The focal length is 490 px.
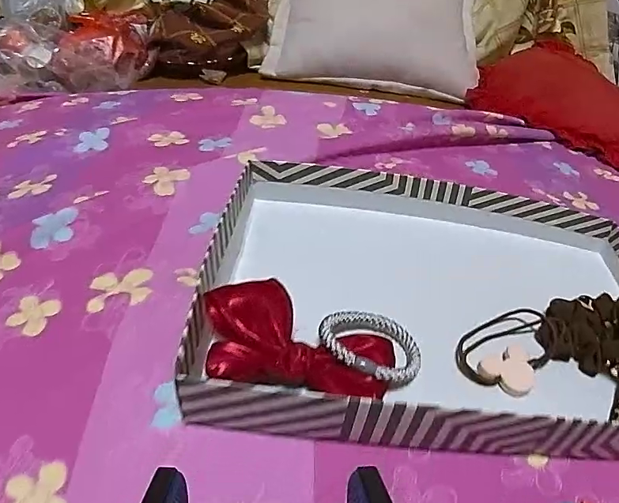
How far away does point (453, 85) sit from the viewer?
0.840 metres

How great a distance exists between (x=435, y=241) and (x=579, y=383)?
0.506ft

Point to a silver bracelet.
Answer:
(372, 347)

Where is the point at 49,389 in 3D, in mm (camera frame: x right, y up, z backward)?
(-141, -70, -229)

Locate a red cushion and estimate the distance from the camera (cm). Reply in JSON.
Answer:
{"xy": [578, 110], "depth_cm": 67.7}

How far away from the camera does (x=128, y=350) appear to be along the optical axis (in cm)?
25.7

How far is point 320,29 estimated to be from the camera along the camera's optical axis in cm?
84.2

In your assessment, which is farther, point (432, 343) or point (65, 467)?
point (432, 343)

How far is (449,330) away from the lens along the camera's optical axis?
291 millimetres

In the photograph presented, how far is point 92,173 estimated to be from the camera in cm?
43.6

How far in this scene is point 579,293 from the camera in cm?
34.2

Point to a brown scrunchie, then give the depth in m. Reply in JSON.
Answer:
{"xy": [594, 332], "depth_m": 0.270}

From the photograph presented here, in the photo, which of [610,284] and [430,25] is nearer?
[610,284]

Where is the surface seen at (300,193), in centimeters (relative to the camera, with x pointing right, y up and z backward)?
(-0.7, 4.7, -39.3)

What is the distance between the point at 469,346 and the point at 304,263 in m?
0.122

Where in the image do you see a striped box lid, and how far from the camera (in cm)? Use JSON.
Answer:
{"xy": [435, 430], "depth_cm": 20.6}

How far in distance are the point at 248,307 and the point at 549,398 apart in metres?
0.183

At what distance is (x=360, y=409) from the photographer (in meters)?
0.200

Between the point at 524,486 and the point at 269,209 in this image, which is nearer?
the point at 524,486

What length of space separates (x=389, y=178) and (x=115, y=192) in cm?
22.7

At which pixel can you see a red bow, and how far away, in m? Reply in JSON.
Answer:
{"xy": [262, 339], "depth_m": 0.240}

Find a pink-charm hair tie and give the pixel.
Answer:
(503,367)

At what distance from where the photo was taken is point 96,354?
0.253m
